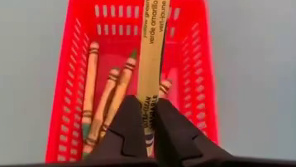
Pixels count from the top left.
what depth is the paper-wrapped crayon located at (155, 23) at
Measure in cm. A rough figure will do.
Answer:
9 cm
Which is the more faraway one, the spot at pixel (145, 77) or the spot at pixel (258, 118)?
Answer:
The spot at pixel (258, 118)
How far is the spot at pixel (274, 141) located from the paper-wrapped crayon located at (155, 23), in cm? A rough figure will do.
Answer:
20 cm
What's the camera's distance to the spot at pixel (117, 128), in cm? A rough figure will do.
Answer:
8 cm
What's the as-the-crow-flies distance from the spot at pixel (37, 61) to the spot at pixel (250, 92), in cm? A rough figure will do.
Answer:
21 cm
What's the as-the-crow-flies distance from the spot at pixel (145, 77) to the spot at pixel (95, 84), in cm? A rough figure will do.
Answer:
16 cm
What's the range from the camera to the spot at pixel (250, 92), in cm? A rough figure will do.
Answer:
26 cm
